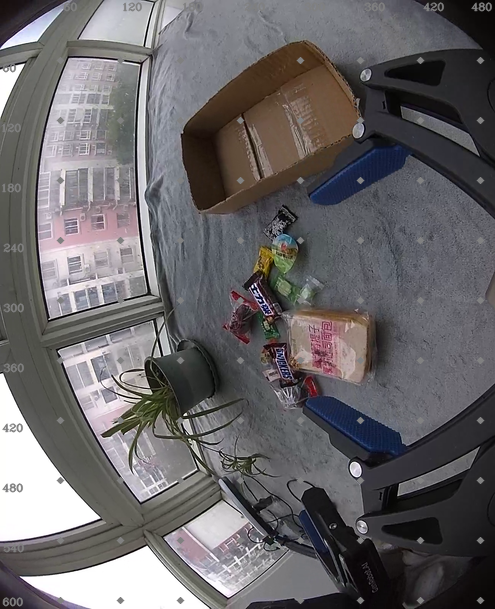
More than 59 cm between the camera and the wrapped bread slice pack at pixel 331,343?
No.
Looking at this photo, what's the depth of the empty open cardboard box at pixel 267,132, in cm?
About 27 cm.
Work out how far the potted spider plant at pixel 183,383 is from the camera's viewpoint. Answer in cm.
About 44 cm.
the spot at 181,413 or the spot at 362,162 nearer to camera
The spot at 362,162.
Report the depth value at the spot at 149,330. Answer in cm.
About 61 cm.
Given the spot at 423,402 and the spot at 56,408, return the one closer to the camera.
The spot at 423,402.
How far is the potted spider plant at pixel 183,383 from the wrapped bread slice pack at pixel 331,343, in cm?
About 30 cm.
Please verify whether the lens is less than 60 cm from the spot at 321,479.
Yes.
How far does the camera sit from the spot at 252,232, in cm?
About 34 cm.
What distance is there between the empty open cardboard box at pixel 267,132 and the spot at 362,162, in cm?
About 28 cm.
